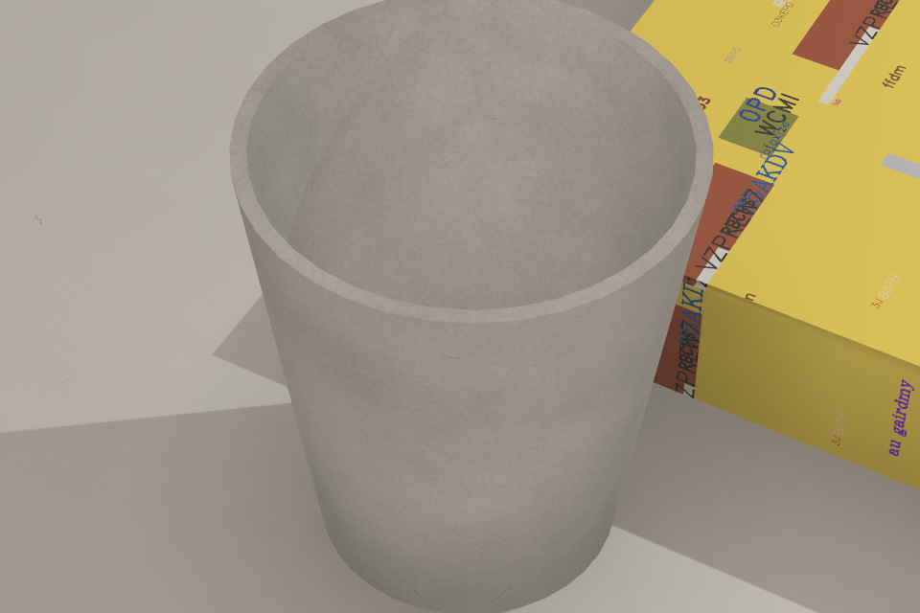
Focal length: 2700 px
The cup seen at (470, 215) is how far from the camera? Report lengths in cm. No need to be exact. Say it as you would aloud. Fifty-three centimetres.
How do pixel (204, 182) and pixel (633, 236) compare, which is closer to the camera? Pixel (633, 236).
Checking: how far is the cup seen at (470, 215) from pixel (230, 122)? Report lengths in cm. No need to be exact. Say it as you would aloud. Ten centimetres.
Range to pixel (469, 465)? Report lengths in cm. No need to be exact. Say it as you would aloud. Forty-eight centimetres.
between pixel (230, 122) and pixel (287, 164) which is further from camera Pixel (230, 122).
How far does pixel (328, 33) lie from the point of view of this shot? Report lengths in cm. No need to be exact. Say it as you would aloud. Forty-nine centimetres.
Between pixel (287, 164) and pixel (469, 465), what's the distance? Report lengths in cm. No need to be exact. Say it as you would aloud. Seven centimetres.
